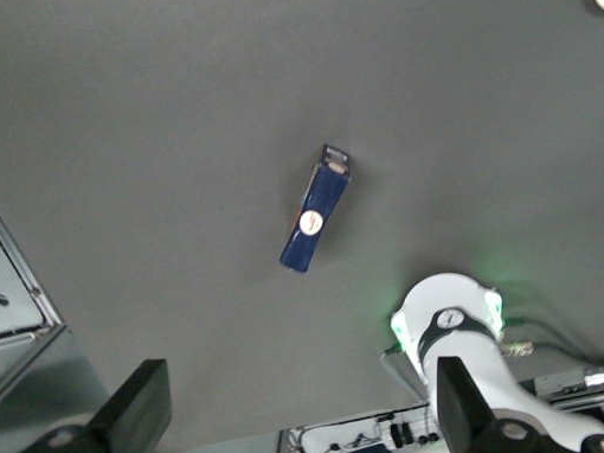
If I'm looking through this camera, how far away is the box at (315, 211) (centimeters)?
60.8
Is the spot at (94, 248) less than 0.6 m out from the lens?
no
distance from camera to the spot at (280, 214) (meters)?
0.748
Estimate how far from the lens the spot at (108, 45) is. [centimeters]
66.8
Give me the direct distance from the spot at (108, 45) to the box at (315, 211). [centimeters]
38.6
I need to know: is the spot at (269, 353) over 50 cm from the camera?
yes
